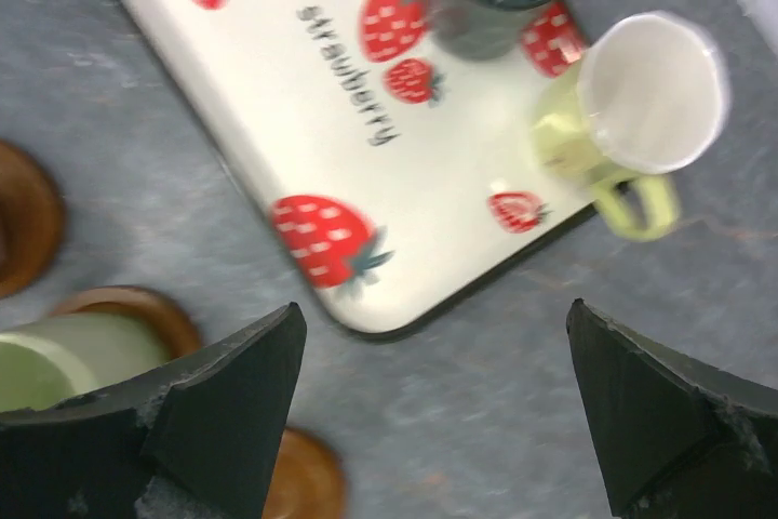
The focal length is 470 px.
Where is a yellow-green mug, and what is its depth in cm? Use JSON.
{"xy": [629, 118], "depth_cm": 30.8}
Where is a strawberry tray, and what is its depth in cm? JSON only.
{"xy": [367, 127], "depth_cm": 33.4}
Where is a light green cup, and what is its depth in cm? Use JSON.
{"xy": [66, 356], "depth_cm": 22.8}
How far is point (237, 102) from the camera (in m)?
0.321
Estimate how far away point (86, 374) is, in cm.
23.1
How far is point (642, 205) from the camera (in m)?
0.368
